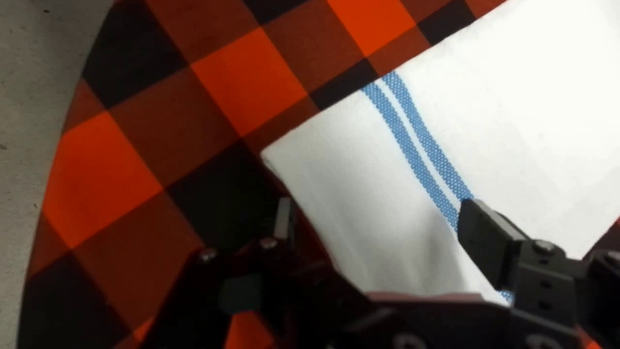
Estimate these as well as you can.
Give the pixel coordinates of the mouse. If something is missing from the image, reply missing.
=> missing
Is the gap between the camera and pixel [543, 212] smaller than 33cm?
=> Yes
